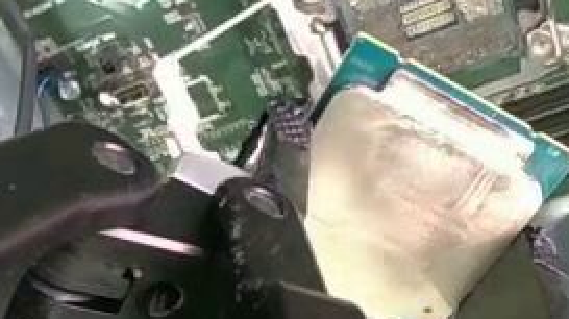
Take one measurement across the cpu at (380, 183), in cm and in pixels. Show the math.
Real span ~ 4.0 cm
Endpoints: (309, 142), (498, 251)
Span in pixels = sqrt((498 - 309)**2 + (251 - 142)**2) = 218 px
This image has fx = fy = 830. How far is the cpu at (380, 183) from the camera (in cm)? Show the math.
Depth = focal length * real span / span in pixels = 830 * 4.0 / 218 = 15.2 cm
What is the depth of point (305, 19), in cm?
28.8
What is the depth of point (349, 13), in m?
0.289
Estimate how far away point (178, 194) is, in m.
0.115
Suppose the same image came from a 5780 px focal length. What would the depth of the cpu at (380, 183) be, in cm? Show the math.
Depth = focal length * real span / span in pixels = 5780 * 4.0 / 218 = 106.1 cm
